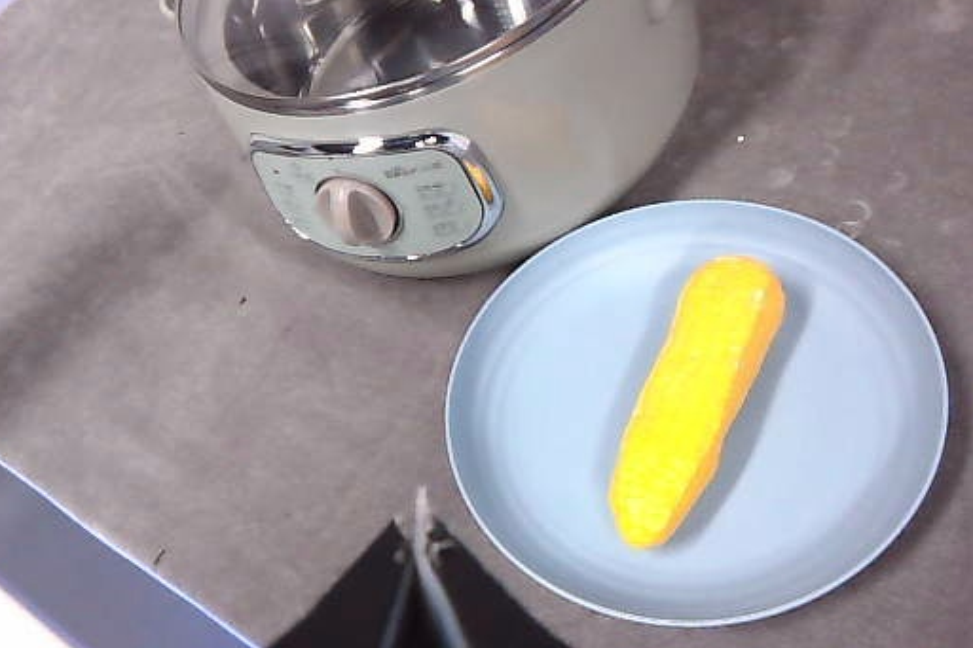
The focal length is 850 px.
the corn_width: 3.8 cm
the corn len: 13.1 cm
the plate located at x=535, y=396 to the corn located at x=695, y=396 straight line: 8.3 cm
